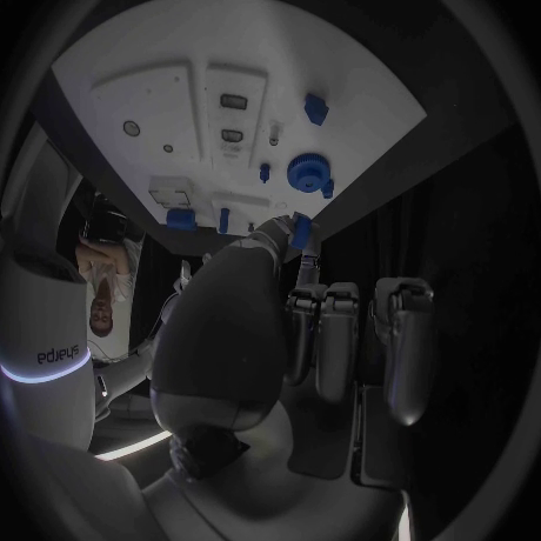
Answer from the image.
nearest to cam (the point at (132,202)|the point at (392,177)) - The point at (392,177).
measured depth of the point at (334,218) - 12 inches.
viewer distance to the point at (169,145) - 5 inches.
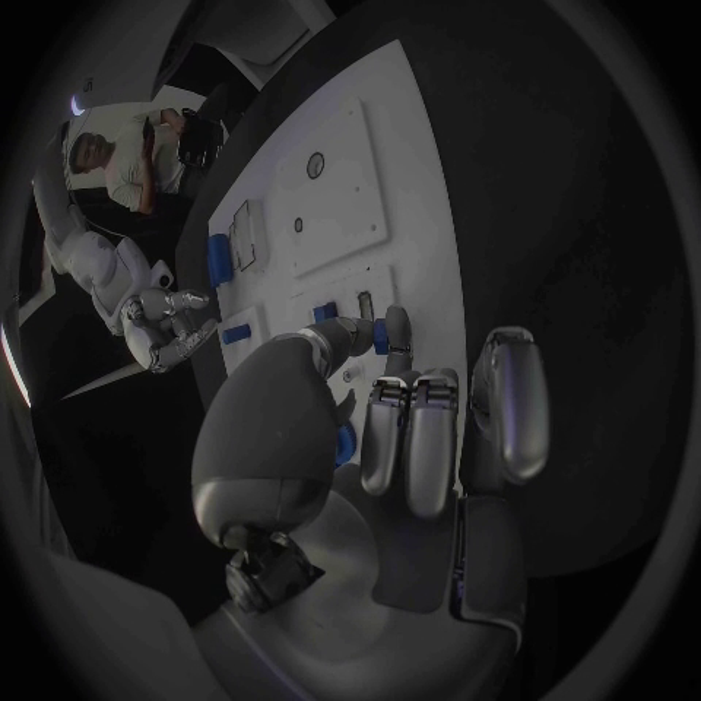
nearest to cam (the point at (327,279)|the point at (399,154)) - The point at (399,154).
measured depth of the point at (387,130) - 5 inches.
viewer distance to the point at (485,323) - 6 inches.
